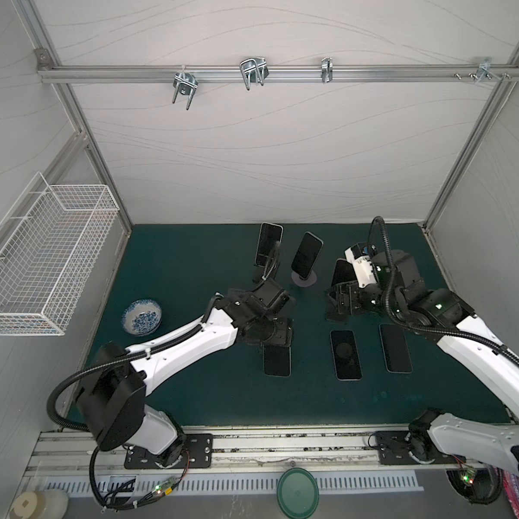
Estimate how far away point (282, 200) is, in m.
1.163
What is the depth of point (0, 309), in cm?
62.7
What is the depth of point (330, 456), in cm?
74.4
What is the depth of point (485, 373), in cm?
46.2
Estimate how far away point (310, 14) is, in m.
0.742
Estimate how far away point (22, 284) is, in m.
0.679
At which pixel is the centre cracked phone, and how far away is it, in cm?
(347, 362), 88.6 cm
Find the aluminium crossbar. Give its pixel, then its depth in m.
(465, 73), 0.817 m
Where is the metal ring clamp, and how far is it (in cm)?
(327, 75), 80.0 cm
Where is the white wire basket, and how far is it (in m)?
(29, 277), 0.694 m
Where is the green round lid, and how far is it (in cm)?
(298, 489), 62.0 cm
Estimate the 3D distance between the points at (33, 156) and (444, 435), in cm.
110.1
